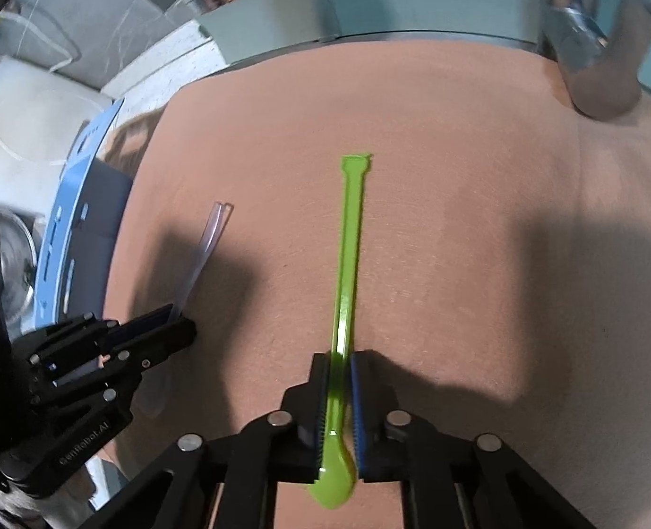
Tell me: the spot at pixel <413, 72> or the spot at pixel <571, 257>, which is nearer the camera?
Should be the spot at pixel <571, 257>.
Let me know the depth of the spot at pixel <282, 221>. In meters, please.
Roughly 0.147 meters.
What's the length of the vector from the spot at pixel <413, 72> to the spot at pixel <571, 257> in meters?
About 0.127 meters apart.
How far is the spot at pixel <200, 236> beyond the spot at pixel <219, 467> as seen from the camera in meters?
0.112 meters.
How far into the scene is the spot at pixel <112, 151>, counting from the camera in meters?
That's 0.344 meters.
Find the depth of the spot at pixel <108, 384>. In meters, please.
The depth is 0.103 meters.
